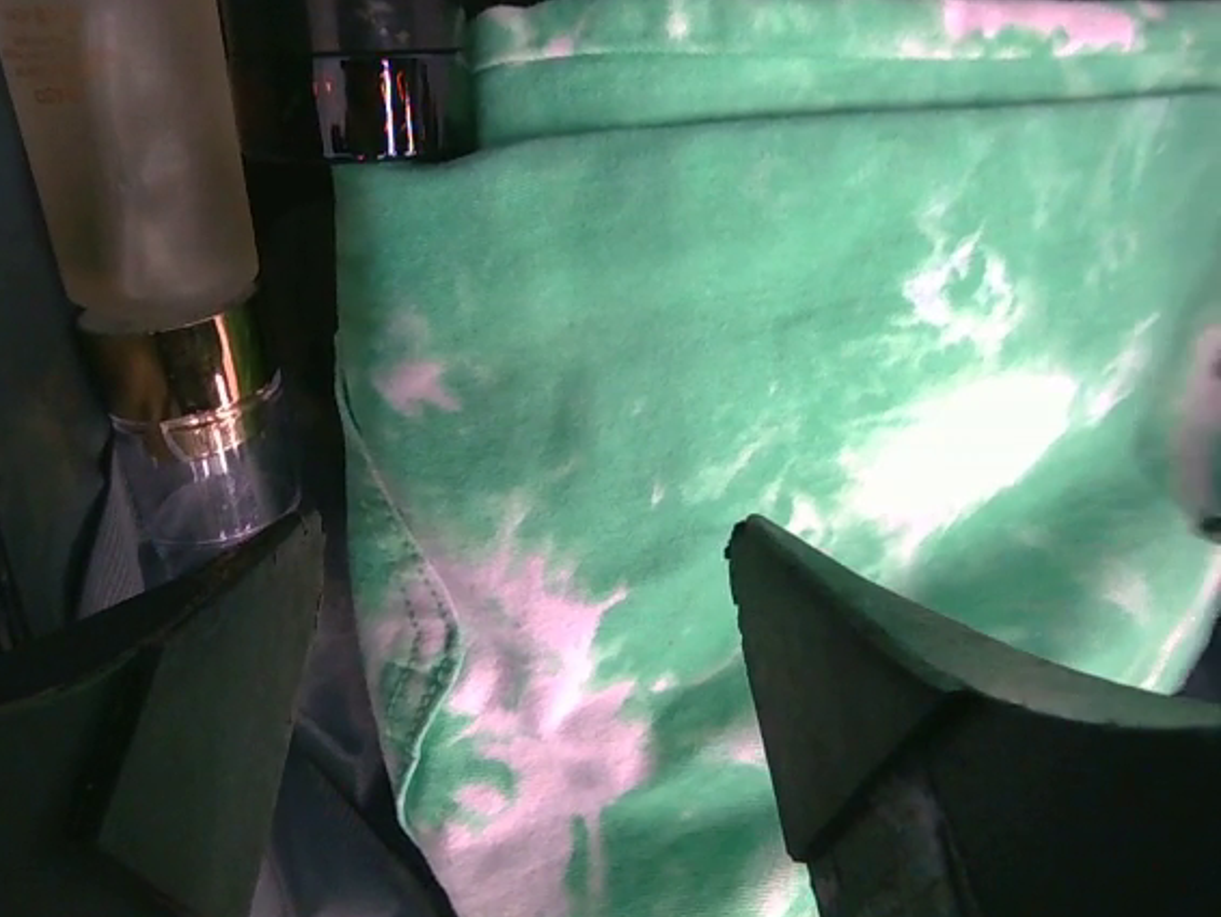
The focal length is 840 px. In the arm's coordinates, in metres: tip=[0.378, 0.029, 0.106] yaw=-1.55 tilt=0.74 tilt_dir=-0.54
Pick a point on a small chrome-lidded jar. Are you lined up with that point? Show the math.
Small chrome-lidded jar: pixel (385, 76)
Going straight down, the gripper lands at: (470, 484)
Error right in the image ~ -0.014 m
Error up in the image ~ 0.077 m
Image right, in the arm's axes = (cos(yaw), sin(yaw)) = (cos(-1.55), sin(-1.55)) = (0.021, -1.000)
Image up, in the arm's axes = (-sin(yaw), cos(yaw)) = (1.000, 0.021)
Move = error right * image right + error up * image up = -0.014 * (0.021, -1.000) + 0.077 * (1.000, 0.021) = (0.077, 0.016) m
New position = tip + move = (0.378, 0.029) + (0.077, 0.016) = (0.455, 0.045) m
Length of the move = sqrt(0.077**2 + 0.016**2) = 0.079 m
Lined up (within 0.02 m)? 0.079 >= 0.02, so no
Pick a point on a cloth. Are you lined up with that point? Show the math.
Cloth: pixel (769, 281)
Going straight down, the gripper lands at: (470, 484)
Error right in the image ~ 0.068 m
Error up in the image ~ 0.040 m
Image right, in the arm's axes = (cos(yaw), sin(yaw)) = (cos(-1.55), sin(-1.55)) = (0.021, -1.000)
Image up, in the arm's axes = (-sin(yaw), cos(yaw)) = (1.000, 0.021)
Move = error right * image right + error up * image up = 0.068 * (0.021, -1.000) + 0.040 * (1.000, 0.021) = (0.041, -0.067) m
New position = tip + move = (0.378, 0.029) + (0.041, -0.067) = (0.419, -0.038) m
Length of the move = sqrt(0.041**2 + (-0.067)**2) = 0.079 m
Lined up (within 0.02 m)? 0.079 >= 0.02, so no
